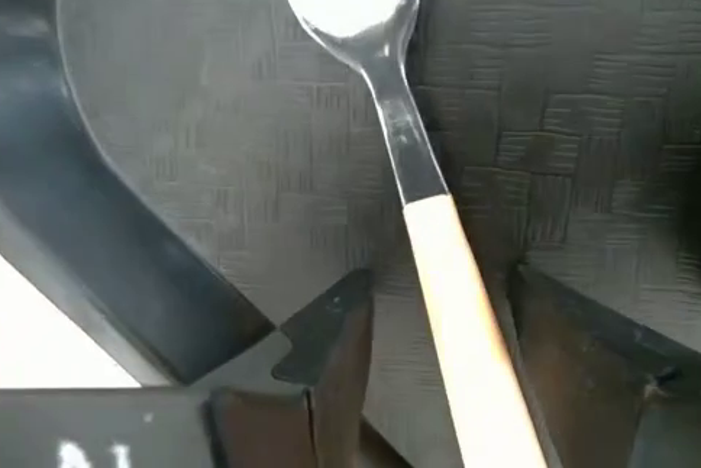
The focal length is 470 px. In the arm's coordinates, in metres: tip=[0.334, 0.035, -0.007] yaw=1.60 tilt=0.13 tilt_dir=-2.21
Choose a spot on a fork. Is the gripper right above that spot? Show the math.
Fork: at (432, 222)
Where the gripper would land: (442, 293)
Gap right in the image ≈ -0.002 m
Gap up in the image ≈ 0.020 m
Image right, in the arm's axes = (cos(yaw), sin(yaw)) = (cos(1.60), sin(1.60)) = (-0.029, 1.000)
Image up, in the arm's axes = (-sin(yaw), cos(yaw)) = (-1.000, -0.029)
Move = gap right · image right + gap up · image up = -0.002 · (-0.029, 1.000) + 0.020 · (-1.000, -0.029) = (-0.020, -0.003) m
Goal = tip + move = (0.334, 0.035) + (-0.020, -0.003) = (0.314, 0.032) m
Length of the move = √((-0.020)² + (-0.003)²) = 0.02022 m
Lined up (within 0.02 m)? 0.02022 ≥ 0.02, so no
